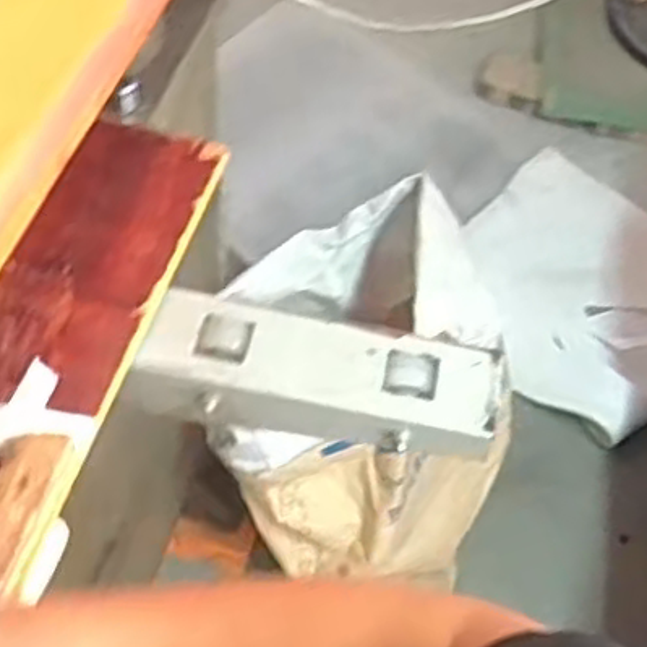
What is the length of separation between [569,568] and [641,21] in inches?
45.78

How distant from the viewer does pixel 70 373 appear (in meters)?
0.623

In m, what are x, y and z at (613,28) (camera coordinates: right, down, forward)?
(0.628, -0.642, 2.188)

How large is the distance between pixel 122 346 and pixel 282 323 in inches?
4.34

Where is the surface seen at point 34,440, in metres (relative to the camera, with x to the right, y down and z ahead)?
(-0.166, 0.067, 0.571)

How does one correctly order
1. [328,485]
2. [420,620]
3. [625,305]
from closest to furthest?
[420,620], [328,485], [625,305]

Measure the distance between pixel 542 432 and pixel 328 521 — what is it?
1.882 ft

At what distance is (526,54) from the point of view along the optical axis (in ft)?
6.818

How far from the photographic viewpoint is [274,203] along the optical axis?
1.821m

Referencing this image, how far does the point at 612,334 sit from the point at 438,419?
1.238 m

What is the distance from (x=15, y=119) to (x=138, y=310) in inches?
5.75

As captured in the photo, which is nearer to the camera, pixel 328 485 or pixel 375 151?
pixel 328 485

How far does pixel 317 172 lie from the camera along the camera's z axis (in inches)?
72.16

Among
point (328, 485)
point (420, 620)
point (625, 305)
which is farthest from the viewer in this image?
point (625, 305)

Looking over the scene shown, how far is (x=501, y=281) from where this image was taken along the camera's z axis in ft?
6.266

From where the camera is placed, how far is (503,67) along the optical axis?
2.076 metres

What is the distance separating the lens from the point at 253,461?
3.828ft

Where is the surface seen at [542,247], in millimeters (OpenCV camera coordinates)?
(410, -145, 1903)

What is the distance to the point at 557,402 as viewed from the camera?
5.632 feet

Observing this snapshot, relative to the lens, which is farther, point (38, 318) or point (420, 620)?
point (38, 318)

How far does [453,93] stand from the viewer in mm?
2129

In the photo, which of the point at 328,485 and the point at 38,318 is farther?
the point at 328,485

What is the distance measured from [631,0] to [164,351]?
5.992 feet
